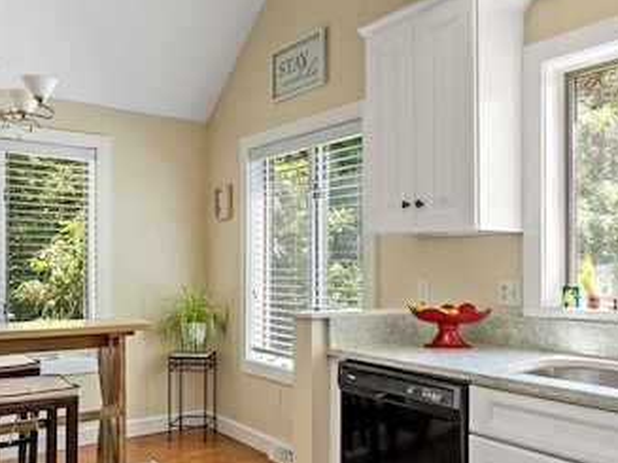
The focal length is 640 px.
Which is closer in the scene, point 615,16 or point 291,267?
point 615,16

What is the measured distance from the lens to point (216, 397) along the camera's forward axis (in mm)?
4714

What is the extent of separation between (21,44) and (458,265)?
2937 mm

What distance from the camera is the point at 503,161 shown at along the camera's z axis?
2655 millimetres

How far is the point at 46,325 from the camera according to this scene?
3.14 m

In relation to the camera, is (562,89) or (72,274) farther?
(72,274)

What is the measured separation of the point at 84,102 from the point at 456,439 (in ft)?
11.4

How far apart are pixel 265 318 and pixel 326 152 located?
125 cm

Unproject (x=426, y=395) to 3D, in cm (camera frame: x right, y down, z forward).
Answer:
(40, 57, 217)

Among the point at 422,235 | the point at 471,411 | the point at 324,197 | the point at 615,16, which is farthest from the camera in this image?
the point at 324,197

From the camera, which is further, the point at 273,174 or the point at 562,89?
the point at 273,174

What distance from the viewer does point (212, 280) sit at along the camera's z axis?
4864 mm

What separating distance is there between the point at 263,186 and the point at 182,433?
190 centimetres

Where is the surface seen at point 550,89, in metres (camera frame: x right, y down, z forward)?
(1.01, -0.59, 2.72)

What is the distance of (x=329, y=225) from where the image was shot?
3.82 m

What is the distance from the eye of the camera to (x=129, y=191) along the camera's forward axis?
4605mm

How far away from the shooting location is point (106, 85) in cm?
439

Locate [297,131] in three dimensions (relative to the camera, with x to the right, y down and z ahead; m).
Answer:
(-0.07, -0.61, 3.97)

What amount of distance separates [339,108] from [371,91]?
61 cm

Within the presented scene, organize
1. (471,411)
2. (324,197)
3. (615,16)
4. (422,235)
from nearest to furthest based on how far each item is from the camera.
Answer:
(471,411), (615,16), (422,235), (324,197)

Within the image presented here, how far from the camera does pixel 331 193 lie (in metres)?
3.79

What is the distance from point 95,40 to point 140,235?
4.46 ft

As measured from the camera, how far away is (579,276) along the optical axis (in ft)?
8.67
